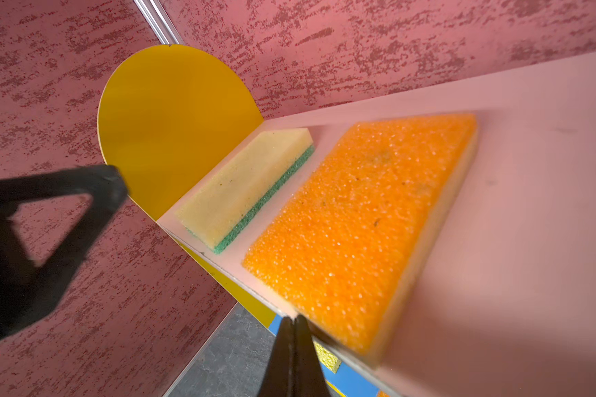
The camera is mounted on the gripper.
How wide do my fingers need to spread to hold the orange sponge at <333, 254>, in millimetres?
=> 75 mm
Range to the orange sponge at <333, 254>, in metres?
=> 0.099 m
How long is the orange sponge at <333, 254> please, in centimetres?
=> 12.0 cm
